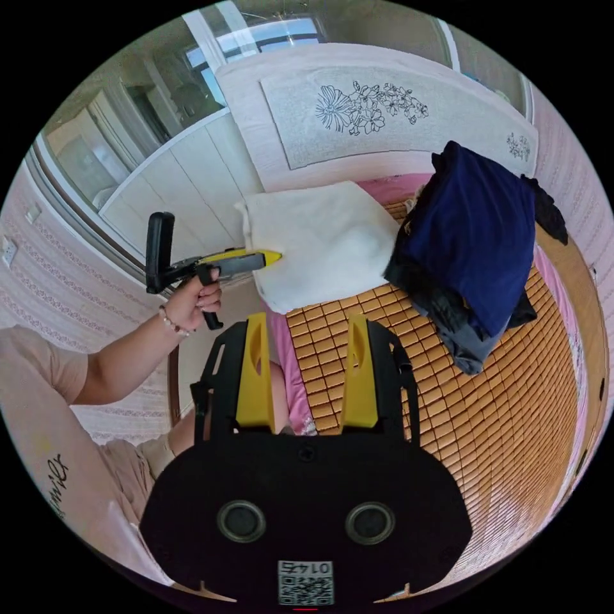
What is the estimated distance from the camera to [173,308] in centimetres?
22.6

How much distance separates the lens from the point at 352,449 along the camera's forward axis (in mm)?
44

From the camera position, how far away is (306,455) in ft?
0.153

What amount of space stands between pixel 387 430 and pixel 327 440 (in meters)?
0.024

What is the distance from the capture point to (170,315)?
0.747 feet

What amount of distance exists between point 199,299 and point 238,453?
0.257 meters

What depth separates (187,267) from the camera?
0.221 metres

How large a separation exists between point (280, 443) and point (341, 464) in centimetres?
1.9

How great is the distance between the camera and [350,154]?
15.52 inches

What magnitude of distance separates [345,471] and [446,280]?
18.6 centimetres

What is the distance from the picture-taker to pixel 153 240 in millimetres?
169

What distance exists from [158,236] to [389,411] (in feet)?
0.939

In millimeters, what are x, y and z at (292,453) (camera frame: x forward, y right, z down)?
(44, -4, 41)

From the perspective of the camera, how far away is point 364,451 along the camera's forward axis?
0.043m

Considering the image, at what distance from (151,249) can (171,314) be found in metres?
0.102

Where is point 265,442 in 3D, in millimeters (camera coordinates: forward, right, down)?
(46, -13, 40)

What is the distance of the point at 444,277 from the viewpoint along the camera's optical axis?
0.149 m

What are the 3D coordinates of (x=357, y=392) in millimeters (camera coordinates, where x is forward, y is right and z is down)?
(68, 20, 32)
